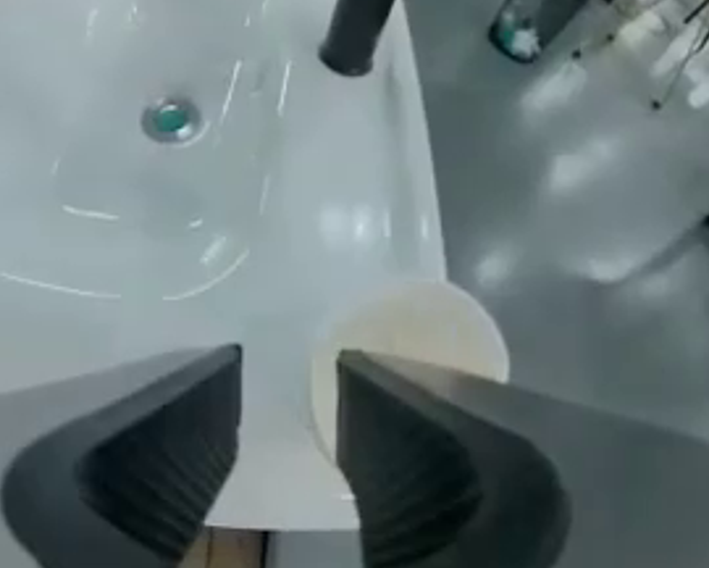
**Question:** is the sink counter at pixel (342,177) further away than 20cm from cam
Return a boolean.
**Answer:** true

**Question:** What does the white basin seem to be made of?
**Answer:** It seems to be made of glazed ceramic.

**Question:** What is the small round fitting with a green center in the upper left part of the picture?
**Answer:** It is a sink drain.

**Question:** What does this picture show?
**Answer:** A gripper's two dark jaws reach toward a round, pale, plate-like object at the corner of a glossy white sink, with a shiny grey floor beyond.

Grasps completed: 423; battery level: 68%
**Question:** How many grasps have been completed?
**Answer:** 423 grasps

